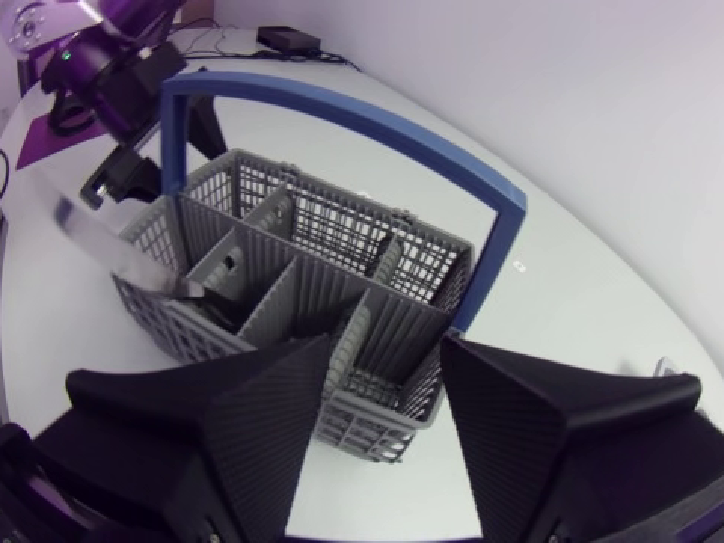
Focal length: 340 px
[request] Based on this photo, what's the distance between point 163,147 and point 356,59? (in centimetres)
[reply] That's roughly 88.5 centimetres.
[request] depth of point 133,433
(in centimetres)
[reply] 4.9 centimetres from the camera.
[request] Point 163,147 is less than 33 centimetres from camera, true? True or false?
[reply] True
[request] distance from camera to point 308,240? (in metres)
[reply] That's 0.292 metres.
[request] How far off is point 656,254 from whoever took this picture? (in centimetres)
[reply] 46.5 centimetres or so.
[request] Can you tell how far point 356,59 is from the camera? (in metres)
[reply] Roughly 0.873 metres from the viewpoint.
